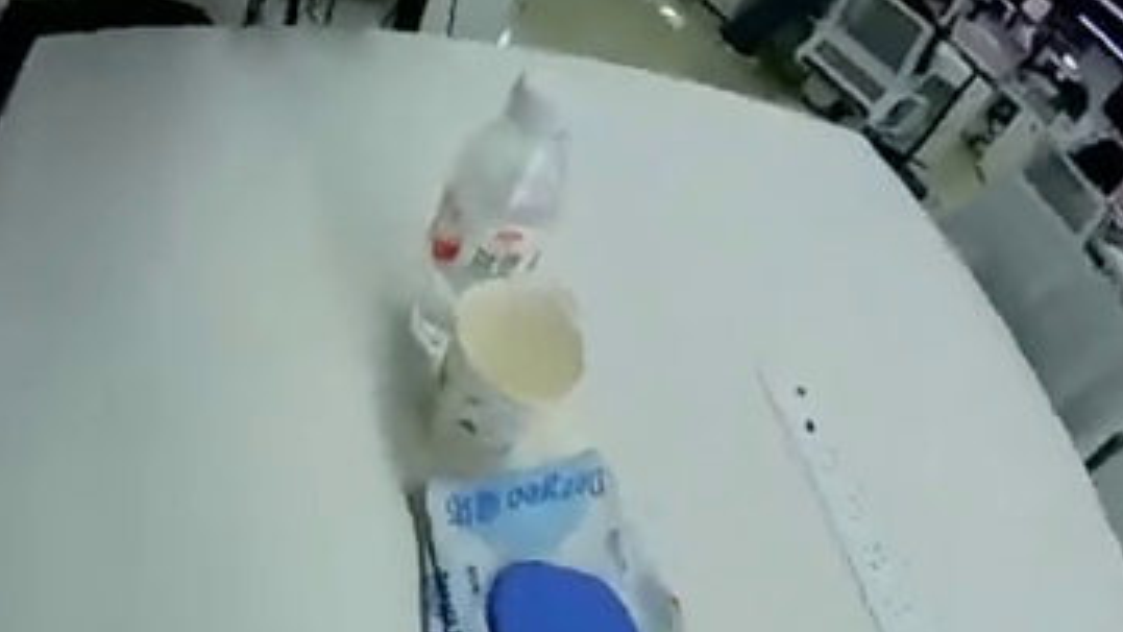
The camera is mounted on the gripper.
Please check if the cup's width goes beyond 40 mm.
yes
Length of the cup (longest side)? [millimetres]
~92 mm
